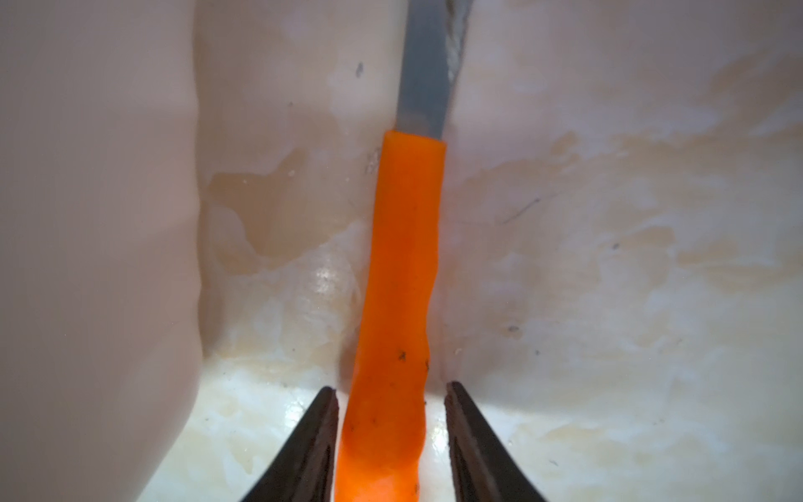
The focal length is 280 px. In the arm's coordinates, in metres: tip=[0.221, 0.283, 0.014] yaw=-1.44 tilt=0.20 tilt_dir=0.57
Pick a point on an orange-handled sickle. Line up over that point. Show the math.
Orange-handled sickle: at (386, 422)
Where the gripper would land: (393, 402)
Offset right in the picture: about -0.001 m
Offset up in the picture: about 0.004 m
Picture right, in the arm's axes = (cos(yaw), sin(yaw)) = (cos(-1.44), sin(-1.44)) = (0.130, -0.991)
Picture up, in the arm's axes = (-sin(yaw), cos(yaw)) = (0.991, 0.130)
Move = offset right * picture right + offset up * picture up = -0.001 * (0.130, -0.991) + 0.004 * (0.991, 0.130) = (0.004, 0.002) m
New position = tip + move = (0.221, 0.283) + (0.004, 0.002) = (0.225, 0.285) m
Length of the move = sqrt(0.004^2 + 0.002^2) = 0.004 m
Lined up to begin with (within 0.02 m)? 0.004 < 0.02, so yes
